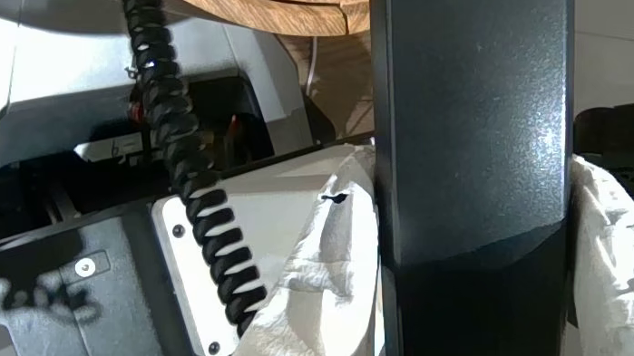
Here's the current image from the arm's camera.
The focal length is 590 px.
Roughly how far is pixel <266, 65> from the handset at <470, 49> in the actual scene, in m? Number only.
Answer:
0.585
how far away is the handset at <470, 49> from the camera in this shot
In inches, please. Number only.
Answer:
4.2
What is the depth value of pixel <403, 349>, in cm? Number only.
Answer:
11.9
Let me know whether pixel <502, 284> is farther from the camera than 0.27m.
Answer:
No
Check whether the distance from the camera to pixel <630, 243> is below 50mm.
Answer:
No
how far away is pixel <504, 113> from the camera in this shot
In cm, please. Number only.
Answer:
10.7
